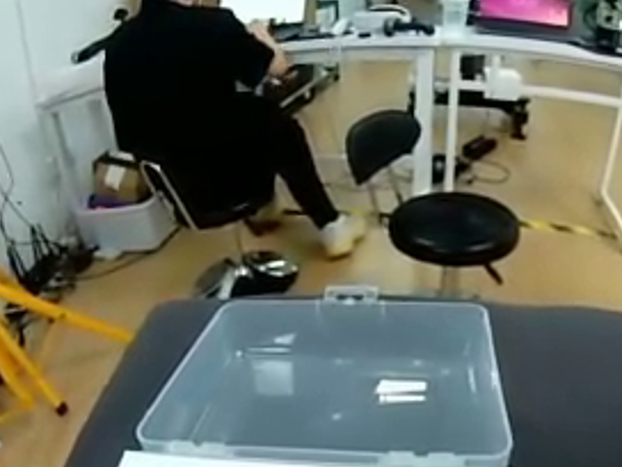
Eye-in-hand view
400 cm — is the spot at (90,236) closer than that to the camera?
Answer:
Yep.
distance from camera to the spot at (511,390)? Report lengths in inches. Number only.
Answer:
8.6
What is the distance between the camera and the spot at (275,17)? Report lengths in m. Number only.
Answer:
1.706
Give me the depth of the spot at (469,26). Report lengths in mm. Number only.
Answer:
1613
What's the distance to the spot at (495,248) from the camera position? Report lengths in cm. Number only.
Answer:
103.0
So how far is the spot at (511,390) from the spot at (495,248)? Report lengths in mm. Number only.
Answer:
870
